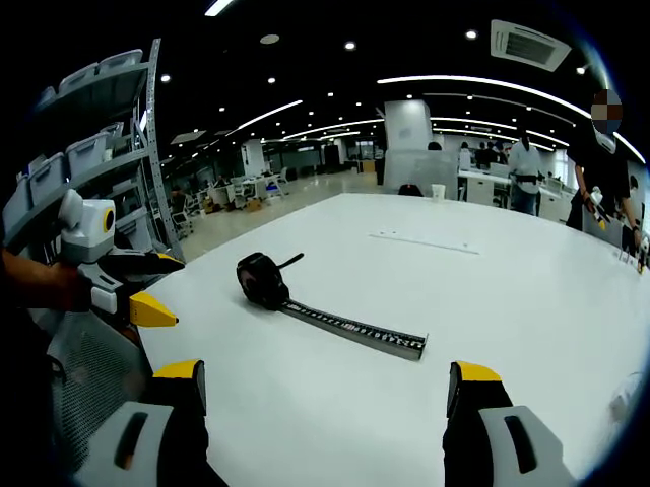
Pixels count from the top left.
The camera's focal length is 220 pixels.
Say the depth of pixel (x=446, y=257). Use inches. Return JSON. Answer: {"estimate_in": 16.6}
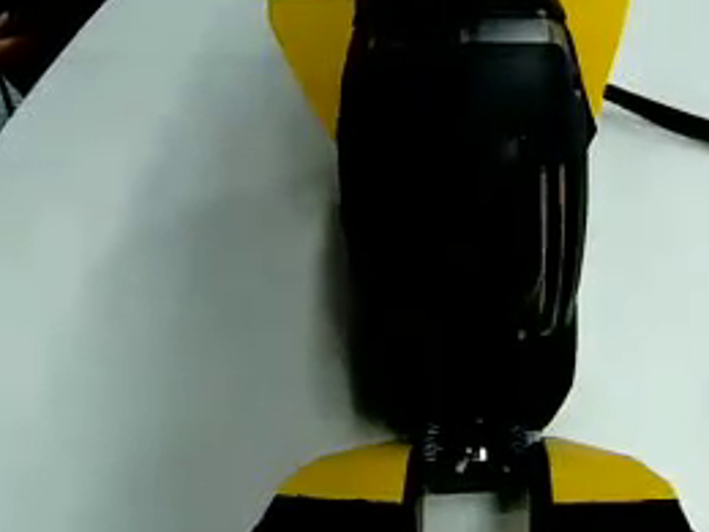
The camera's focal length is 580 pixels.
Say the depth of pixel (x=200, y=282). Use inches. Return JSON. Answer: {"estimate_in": 7.1}
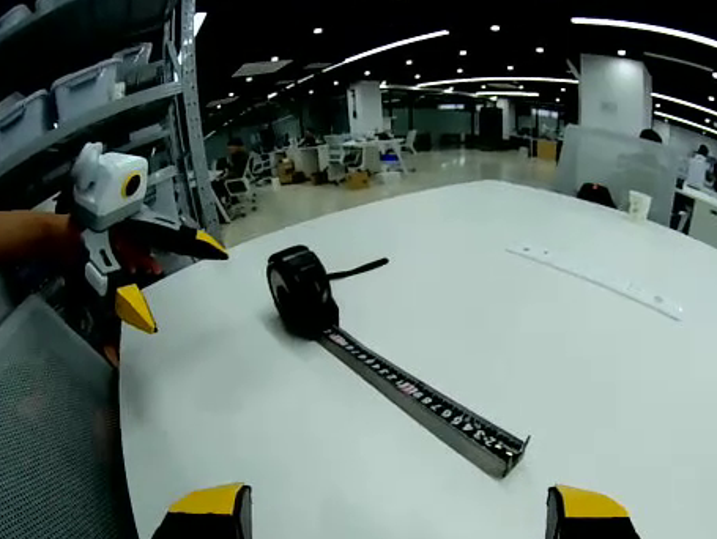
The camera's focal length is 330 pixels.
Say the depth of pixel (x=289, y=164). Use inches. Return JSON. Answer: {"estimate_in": 214.5}
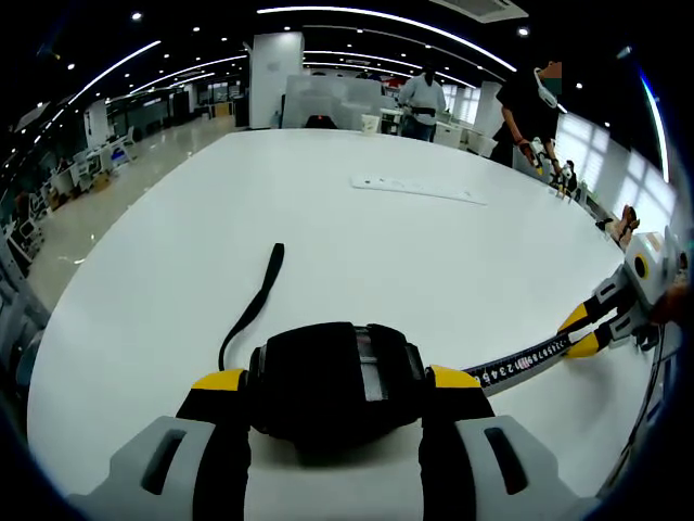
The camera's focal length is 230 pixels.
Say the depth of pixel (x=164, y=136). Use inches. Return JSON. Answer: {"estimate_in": 126.6}
